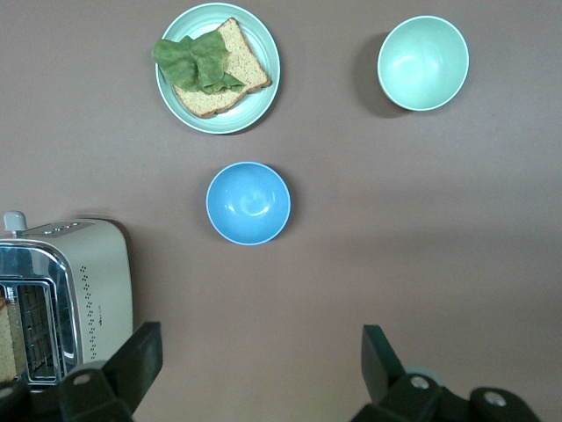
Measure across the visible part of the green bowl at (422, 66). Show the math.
True size ~ 13.2 cm
Opposite edges: (378, 63), (468, 63)
Apparent size = 468 - 378 = 90 px
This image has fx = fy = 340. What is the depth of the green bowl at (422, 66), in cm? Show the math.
Depth = focal length * true size / apparent size = 340 * 13.2 / 90 = 49.9 cm
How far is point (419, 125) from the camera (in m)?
0.568
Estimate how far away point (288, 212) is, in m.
0.542
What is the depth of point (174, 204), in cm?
60.1
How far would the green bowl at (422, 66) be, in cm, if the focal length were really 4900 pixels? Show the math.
Depth = focal length * true size / apparent size = 4900 * 13.2 / 90 = 718.7 cm
